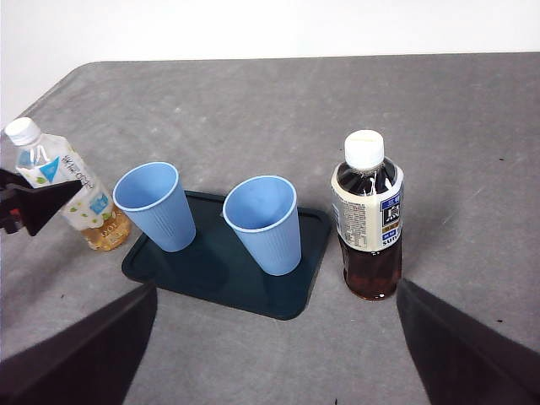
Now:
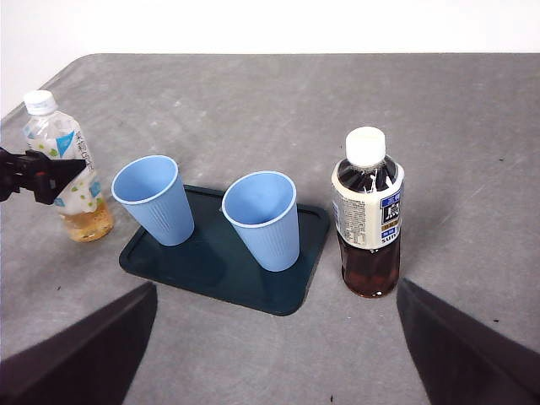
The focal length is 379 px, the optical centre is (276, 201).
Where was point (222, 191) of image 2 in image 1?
[223, 196]
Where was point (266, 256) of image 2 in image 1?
[267, 260]
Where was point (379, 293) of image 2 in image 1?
[381, 295]
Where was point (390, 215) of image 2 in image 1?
[390, 217]
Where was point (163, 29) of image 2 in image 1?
[162, 36]
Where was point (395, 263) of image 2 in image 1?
[397, 265]
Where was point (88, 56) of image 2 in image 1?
[88, 65]
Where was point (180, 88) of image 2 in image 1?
[180, 94]
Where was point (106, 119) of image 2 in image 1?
[107, 126]
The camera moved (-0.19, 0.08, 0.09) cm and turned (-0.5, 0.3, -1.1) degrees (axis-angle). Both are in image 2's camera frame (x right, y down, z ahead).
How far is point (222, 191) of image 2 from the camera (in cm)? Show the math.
Match in image 1: (223, 196)
Lens distortion: small
Without the rotation = (223, 196) rotated by (0.5, -0.3, 1.1) degrees = (221, 192)
Disparity in x = 221 − 222 = -1 px, too small to triangulate
Depth by eye ≈ 58.6 cm
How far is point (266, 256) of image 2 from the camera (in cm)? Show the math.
Match in image 1: (267, 260)
Lens distortion: small
Without the rotation = (267, 260) rotated by (0.5, -0.3, 1.1) degrees = (264, 256)
Disparity in x = 264 − 266 = -2 px, too small to triangulate
Depth by eye ≈ 44.1 cm
